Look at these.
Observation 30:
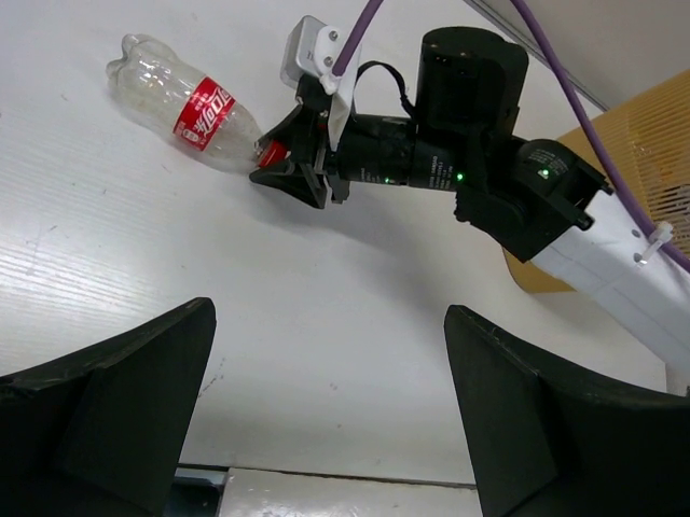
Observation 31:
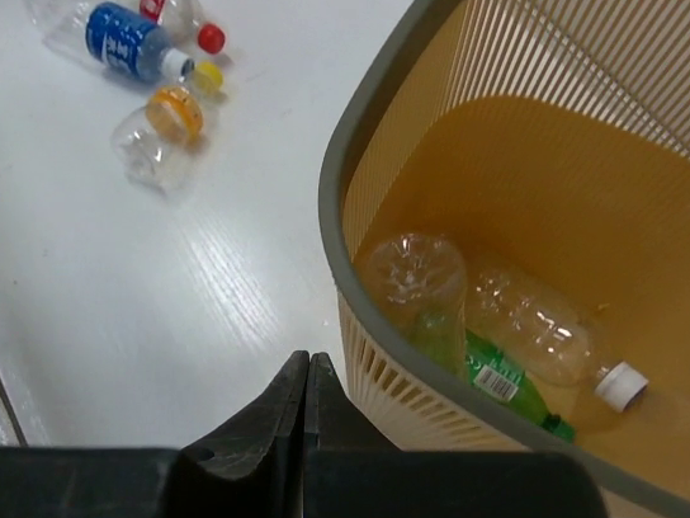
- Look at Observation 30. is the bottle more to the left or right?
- Left
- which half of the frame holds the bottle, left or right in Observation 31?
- Right
